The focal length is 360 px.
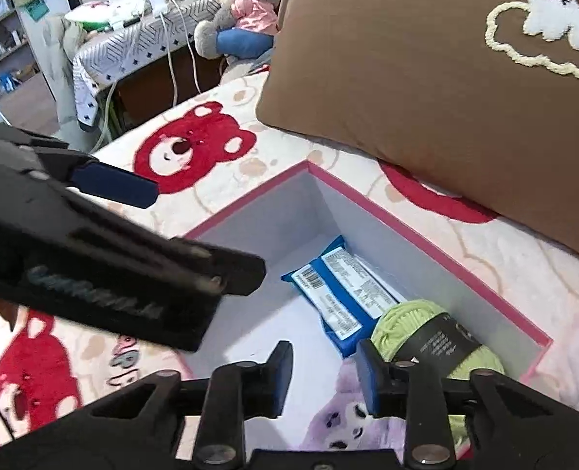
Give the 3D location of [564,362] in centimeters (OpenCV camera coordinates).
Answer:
(24.3, 10.9, 24.0)

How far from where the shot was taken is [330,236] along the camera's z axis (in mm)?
424

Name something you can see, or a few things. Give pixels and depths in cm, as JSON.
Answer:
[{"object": "cluttered side table", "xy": [146, 43], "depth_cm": 97.8}, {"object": "purple plush toy", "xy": [350, 409], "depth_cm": 26.0}]

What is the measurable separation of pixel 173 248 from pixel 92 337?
389 mm

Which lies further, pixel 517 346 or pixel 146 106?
pixel 146 106

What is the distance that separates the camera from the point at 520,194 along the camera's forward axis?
32.6 cm

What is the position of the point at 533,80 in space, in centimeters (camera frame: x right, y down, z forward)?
(22.3, -15.4, 26.3)

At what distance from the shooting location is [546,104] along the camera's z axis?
26.0cm

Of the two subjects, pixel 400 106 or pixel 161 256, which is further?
pixel 400 106

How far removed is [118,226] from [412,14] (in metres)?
0.417

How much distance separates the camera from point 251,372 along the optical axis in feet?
0.309

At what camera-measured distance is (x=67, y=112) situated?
1.162 metres

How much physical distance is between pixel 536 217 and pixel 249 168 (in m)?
0.400

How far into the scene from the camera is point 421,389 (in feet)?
0.255

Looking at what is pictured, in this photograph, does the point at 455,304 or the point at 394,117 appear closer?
the point at 455,304

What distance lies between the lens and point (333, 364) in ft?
1.060

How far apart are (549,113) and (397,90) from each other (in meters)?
0.186

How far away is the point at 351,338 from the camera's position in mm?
318
